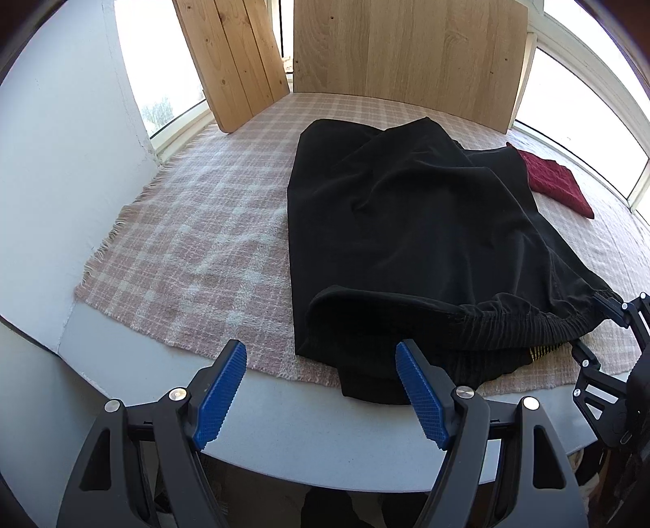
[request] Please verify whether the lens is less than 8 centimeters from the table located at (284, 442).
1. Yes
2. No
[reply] 2.
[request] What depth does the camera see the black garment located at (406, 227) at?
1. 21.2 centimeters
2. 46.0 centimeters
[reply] 1.
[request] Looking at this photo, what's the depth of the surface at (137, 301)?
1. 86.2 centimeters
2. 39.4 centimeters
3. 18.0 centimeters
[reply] 3.
